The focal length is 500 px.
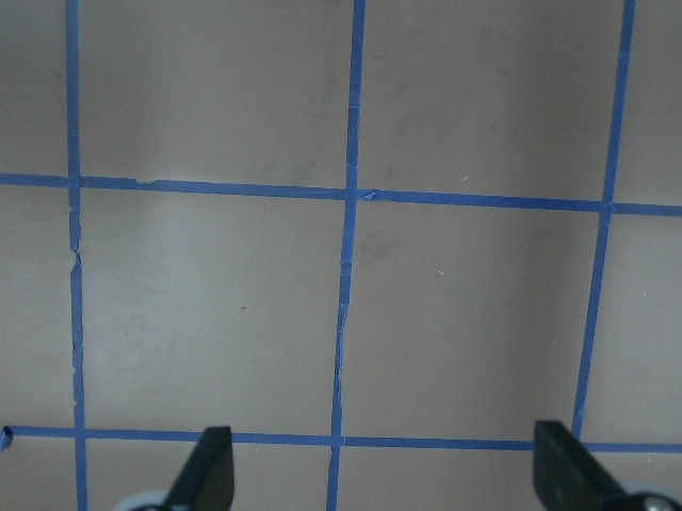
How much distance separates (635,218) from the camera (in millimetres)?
454

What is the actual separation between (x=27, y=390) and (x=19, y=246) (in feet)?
0.444

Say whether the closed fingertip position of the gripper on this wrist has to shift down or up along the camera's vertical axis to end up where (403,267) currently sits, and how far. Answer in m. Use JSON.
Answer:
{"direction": "up", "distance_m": 0.048}

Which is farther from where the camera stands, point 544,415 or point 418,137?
point 544,415

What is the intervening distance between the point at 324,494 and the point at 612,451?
0.289 m

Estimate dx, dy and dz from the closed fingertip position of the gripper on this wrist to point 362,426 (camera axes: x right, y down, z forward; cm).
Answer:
(0.7, 10.6, 31.7)

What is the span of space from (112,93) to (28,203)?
123 mm

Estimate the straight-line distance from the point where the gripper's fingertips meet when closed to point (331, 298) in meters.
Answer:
0.297

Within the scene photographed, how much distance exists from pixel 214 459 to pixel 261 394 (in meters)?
0.354

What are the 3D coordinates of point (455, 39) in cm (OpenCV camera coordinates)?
(9.7, -18.7, 42.4)

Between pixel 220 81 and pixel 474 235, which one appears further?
pixel 474 235

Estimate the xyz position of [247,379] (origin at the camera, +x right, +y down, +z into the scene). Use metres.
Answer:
(-0.089, 0.115, 0.465)

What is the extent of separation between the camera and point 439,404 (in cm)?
47.6

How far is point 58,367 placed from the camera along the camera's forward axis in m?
0.456

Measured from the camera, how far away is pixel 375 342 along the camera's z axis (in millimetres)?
464

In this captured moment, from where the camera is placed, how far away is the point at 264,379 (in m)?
0.466

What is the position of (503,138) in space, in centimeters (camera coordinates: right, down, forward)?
(14.3, -10.5, 43.9)

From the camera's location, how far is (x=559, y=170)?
44.5 cm

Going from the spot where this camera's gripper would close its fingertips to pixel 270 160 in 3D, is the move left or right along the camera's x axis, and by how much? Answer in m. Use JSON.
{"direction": "left", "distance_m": 0.076}

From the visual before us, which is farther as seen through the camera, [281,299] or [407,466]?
[407,466]

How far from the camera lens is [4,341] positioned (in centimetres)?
45.0

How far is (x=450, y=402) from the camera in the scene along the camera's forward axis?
0.476 metres

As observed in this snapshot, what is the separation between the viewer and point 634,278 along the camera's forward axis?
463 millimetres

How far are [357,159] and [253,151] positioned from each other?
92mm

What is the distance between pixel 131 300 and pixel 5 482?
223 mm
